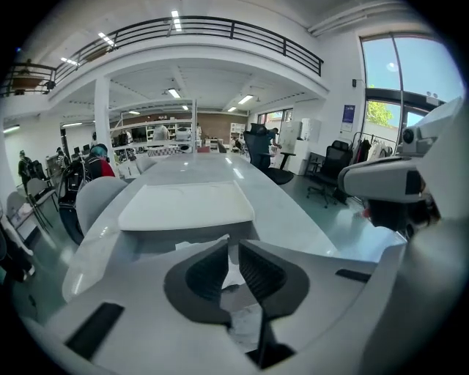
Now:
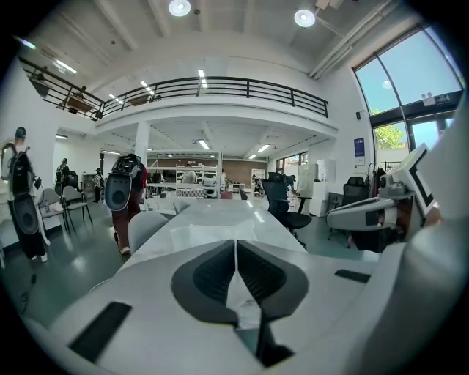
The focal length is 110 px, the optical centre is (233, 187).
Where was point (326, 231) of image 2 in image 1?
[304, 189]
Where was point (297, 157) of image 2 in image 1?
[280, 114]
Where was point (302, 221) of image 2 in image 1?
[284, 178]
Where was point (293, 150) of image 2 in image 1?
[277, 105]
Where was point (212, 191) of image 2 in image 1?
[186, 147]
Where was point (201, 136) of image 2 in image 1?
[171, 85]
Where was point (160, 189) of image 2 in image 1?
[128, 151]
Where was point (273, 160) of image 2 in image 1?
[254, 115]
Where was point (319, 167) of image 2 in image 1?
[304, 125]
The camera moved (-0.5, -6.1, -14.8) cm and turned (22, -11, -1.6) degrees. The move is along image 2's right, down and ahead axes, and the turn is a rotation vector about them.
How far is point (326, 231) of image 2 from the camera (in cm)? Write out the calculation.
Same point in image 1: (304, 189)
Lens distortion: too large to triangulate
Depth ≈ 187.8 cm
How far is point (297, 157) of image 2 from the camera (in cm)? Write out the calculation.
Same point in image 1: (280, 114)
Lens distortion: too large to triangulate
Depth ≈ 434.8 cm
